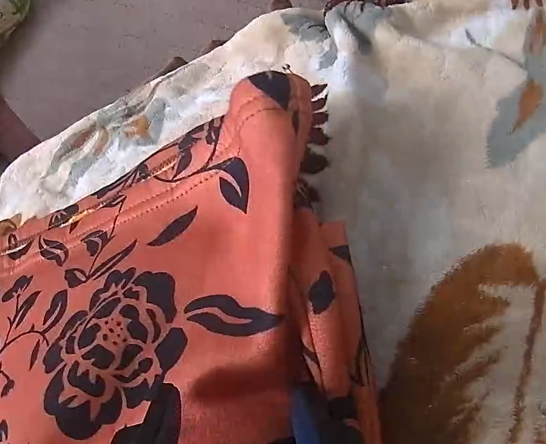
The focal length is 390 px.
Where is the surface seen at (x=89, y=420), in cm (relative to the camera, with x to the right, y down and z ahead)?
(-6.8, 7.2, 12.0)

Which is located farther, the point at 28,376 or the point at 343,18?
the point at 343,18

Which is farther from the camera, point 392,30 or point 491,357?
point 392,30

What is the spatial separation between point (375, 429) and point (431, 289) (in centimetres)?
6.3

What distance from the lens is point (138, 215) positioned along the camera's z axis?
18.0cm

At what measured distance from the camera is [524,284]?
13.1 cm

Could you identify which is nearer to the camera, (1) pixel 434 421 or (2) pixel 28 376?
(1) pixel 434 421

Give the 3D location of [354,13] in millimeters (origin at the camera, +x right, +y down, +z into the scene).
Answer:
(58, -147, 241)

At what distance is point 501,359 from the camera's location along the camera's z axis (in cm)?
11.8

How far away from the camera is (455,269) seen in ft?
0.478

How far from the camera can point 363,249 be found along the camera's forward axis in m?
0.165

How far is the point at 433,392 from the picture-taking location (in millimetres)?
120

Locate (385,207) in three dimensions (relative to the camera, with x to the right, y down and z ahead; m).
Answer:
(0.051, -0.008, 0.173)

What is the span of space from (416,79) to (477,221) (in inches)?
4.06

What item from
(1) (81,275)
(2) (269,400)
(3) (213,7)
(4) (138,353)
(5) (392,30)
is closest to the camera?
(2) (269,400)

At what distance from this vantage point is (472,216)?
0.514 feet

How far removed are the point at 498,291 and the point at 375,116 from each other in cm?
11.3

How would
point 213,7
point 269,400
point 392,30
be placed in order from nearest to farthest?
1. point 269,400
2. point 392,30
3. point 213,7

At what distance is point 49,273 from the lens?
18.7 cm

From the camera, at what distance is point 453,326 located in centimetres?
13.2

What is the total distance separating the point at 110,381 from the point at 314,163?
143 mm

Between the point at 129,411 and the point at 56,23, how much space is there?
16.19 inches

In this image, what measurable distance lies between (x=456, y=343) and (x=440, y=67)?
164 mm
